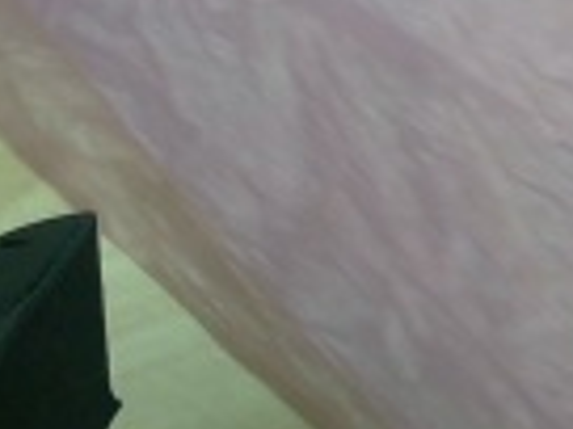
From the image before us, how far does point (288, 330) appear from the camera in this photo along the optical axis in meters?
0.157

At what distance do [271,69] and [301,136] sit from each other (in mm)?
17

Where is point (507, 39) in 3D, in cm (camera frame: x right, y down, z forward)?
(4.4, -3.5, 18.4)

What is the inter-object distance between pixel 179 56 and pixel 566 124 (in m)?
0.077

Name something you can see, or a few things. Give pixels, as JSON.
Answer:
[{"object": "pink film", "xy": [520, 140]}]

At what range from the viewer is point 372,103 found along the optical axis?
7.01 inches

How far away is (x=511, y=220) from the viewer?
0.542 feet

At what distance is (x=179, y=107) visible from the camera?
0.180m

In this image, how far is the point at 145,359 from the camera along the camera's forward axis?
15.7 centimetres

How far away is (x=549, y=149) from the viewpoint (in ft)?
0.564

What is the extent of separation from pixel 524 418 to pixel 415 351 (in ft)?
0.070

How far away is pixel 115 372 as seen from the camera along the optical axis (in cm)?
15.6

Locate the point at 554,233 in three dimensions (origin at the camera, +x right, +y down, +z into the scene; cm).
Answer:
(4.8, 0.4, 16.4)

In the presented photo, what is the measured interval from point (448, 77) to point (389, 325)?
0.053 metres

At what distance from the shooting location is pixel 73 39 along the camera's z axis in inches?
7.40
